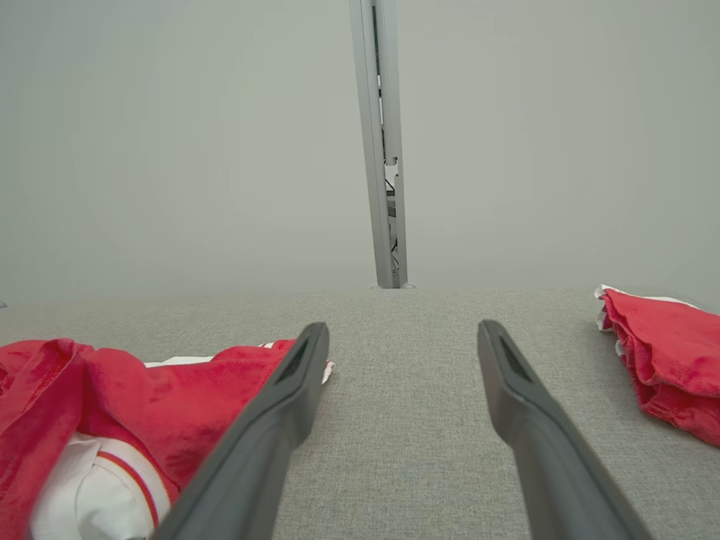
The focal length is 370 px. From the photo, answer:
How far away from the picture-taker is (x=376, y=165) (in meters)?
0.69

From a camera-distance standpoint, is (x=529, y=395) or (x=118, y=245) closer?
(x=529, y=395)

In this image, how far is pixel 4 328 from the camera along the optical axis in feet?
1.62

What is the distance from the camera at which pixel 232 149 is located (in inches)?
28.38

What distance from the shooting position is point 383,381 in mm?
296

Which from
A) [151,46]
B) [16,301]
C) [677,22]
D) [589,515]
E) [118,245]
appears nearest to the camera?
[589,515]

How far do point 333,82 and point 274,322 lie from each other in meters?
0.46

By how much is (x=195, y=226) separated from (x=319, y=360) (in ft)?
2.58

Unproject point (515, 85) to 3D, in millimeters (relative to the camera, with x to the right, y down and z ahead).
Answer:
(265, -316, 604)

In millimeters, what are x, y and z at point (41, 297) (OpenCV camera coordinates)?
(-764, 66, 930)

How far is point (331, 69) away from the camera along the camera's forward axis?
0.64 metres

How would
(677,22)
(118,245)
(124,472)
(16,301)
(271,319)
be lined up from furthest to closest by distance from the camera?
(16,301)
(118,245)
(677,22)
(271,319)
(124,472)

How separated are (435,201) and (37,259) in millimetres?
908

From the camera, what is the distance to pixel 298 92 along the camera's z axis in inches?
26.12

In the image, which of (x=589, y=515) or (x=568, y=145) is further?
(x=568, y=145)

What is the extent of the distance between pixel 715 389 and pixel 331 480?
0.784 ft

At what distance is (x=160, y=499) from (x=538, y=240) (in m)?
0.70

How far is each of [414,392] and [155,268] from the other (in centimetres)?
76.0

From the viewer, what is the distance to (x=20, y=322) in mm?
508

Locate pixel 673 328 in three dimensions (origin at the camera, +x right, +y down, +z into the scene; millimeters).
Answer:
(238, 45, 256)

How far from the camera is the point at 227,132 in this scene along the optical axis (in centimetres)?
71.0

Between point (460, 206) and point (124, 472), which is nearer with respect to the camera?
point (124, 472)

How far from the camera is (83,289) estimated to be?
902mm
